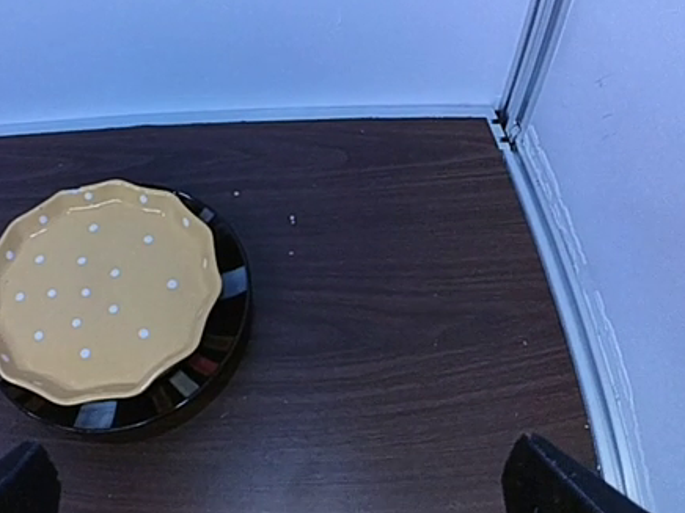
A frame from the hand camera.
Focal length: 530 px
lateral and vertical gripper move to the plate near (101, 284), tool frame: 136 millimeters left; 134 millimeters down.
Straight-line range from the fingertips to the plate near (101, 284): 331 millimeters.
